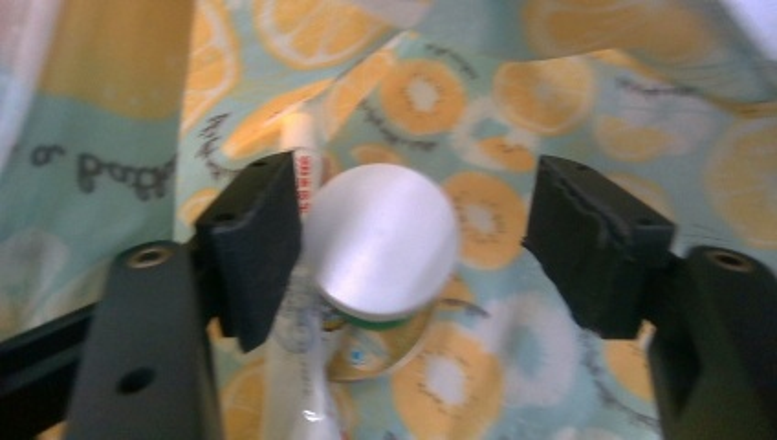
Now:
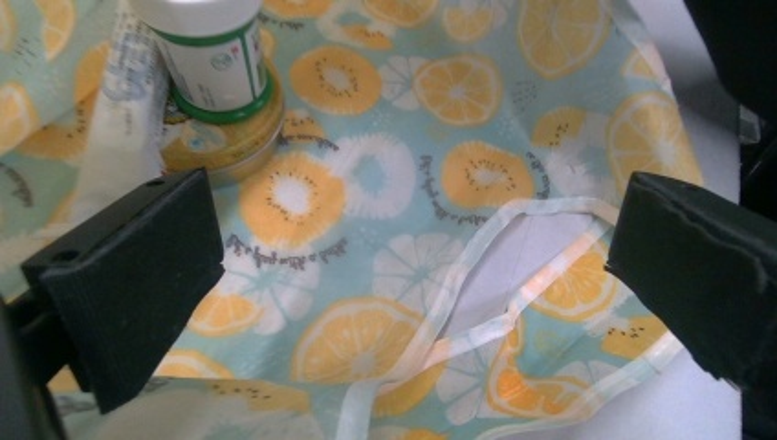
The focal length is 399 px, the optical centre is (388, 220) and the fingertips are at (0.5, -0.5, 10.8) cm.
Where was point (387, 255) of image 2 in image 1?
out of view
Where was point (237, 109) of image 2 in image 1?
[398, 314]
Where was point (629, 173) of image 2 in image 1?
out of view
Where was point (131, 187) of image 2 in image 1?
out of view
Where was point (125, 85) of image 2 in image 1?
[298, 332]
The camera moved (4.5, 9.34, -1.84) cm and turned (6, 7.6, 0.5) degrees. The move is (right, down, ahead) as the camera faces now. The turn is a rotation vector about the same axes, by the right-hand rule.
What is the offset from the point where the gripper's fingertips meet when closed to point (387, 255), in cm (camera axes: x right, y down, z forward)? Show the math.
Same point in image 1: out of view, so can't triangulate
Depth ≈ 17.0 cm
Right of the camera = (x − centre x) × depth ÷ focal length = (387 − 388) × 17.0 ÷ 399 = 0.0 cm
Down from the camera = (y − centre y) × depth ÷ focal length = (255 − 220) × 17.0 ÷ 399 = 1.5 cm
From the fingertips = (right, down, depth) − fingertips = (0.0, 1.5, 17.0) − (0.5, -0.5, 10.8) = (-0.5, 2.0, 6.2) cm
Between the fingers? no
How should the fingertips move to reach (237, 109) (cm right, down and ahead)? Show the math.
Same point in image 1: (398, 314)
Lens distortion: small
Corrected for the turn = (398, 314) rotated by (-6, -7.6, -0.5) degrees = (345, 360)
Disparity in y = 360 − 109 = 251 px
Pixels from centre = 360 − 220 = 140 px
Depth = (focal length × move down − pixels from centre × move ahead) ÷ disparity = (399 × 9.34 − 140 × (-1.84)) ÷ 251 = (3726.66 − (-257.6)) ÷ 251 = 3984.26 ÷ 251 = 15.9 cm
Right of the camera = (x − centre x) × depth ÷ focal length = (237 − 388) × 15.9 ÷ 399 = -6.0 cm
Down from the camera = (y − centre y) × depth ÷ focal length = (109 − 220) × 15.9 ÷ 399 = -4.4 cm
From the fingertips = (right, down, depth) − fingertips = (-6.0, -4.4, 15.9) − (0.5, -0.5, 10.8) = (-6.5, -3.9, 5.1) cm
Between the fingers? no
